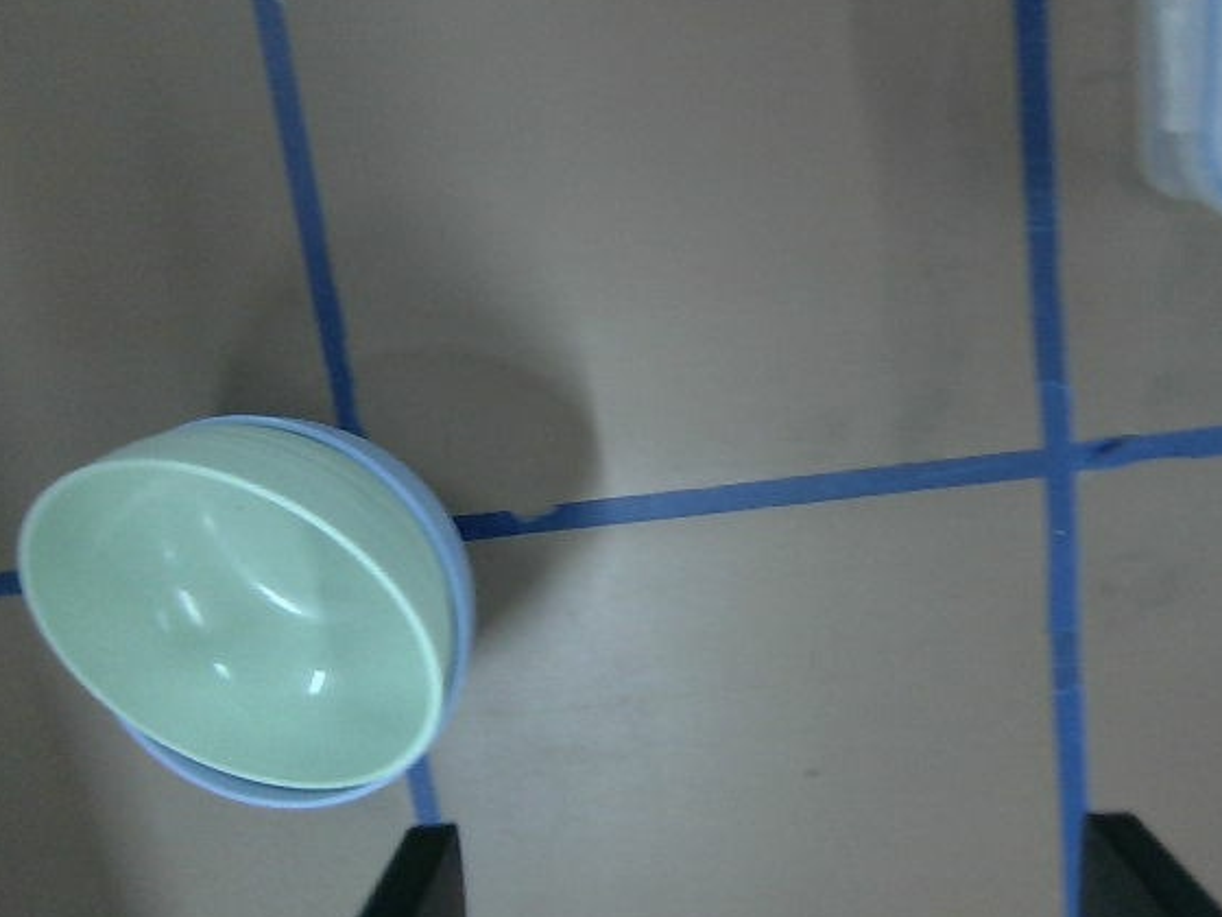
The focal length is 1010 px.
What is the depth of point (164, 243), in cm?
35.1
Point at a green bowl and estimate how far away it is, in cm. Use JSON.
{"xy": [228, 579], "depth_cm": 35.7}
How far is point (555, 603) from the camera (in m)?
0.371
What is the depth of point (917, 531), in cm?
35.0
